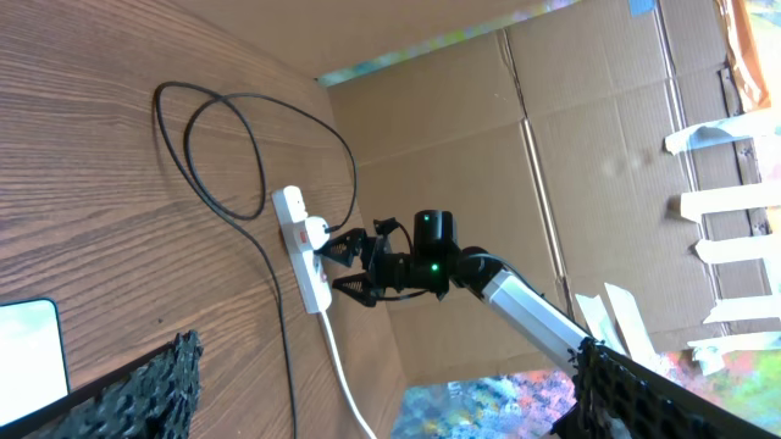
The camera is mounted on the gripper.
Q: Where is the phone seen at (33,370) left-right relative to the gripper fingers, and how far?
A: 9.3in to the left
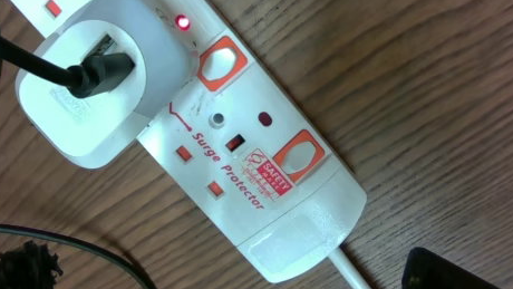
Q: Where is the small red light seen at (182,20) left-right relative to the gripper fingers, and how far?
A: 0.8in to the left
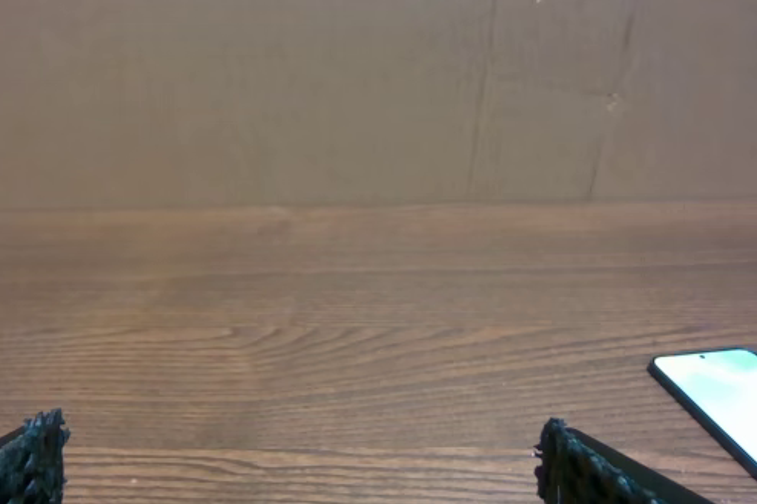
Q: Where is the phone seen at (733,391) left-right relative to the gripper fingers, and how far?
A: 10.8in to the right
